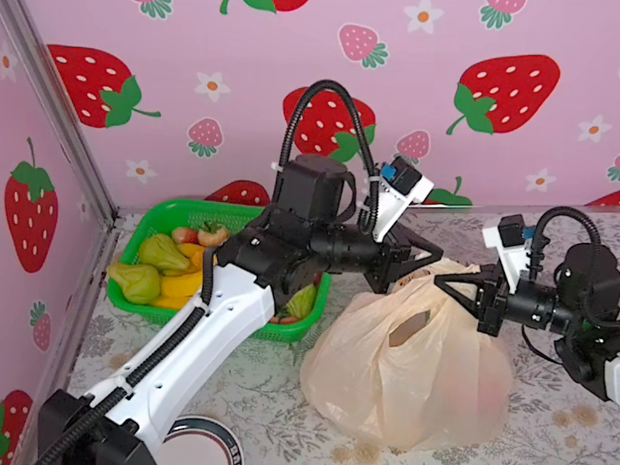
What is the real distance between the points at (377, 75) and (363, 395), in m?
0.559
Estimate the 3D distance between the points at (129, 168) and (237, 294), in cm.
77.5
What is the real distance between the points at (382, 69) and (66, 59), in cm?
54.6
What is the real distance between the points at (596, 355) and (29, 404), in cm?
89.7
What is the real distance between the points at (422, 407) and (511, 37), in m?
0.633
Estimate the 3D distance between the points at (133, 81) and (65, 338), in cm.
49.1
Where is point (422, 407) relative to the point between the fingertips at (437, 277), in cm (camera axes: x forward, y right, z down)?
2.1, -1.8, 18.3
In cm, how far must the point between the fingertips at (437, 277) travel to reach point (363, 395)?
19.5
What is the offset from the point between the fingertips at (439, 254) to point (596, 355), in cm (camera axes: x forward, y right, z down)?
-7.9, 16.4, 11.5
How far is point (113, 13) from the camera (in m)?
0.943
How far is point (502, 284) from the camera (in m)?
0.731
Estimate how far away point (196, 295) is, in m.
0.538
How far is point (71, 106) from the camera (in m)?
1.069
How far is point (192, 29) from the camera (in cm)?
98.0
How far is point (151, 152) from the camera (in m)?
1.156
